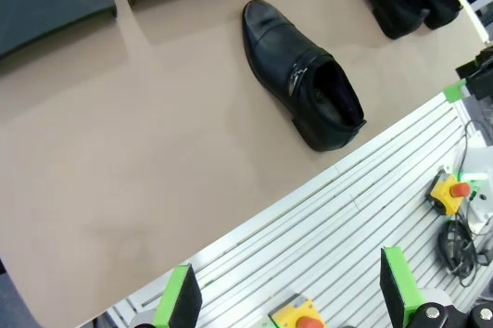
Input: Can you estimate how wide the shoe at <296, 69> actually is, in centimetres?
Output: around 10.2 cm
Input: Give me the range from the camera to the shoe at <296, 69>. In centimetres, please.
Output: around 46.1 cm
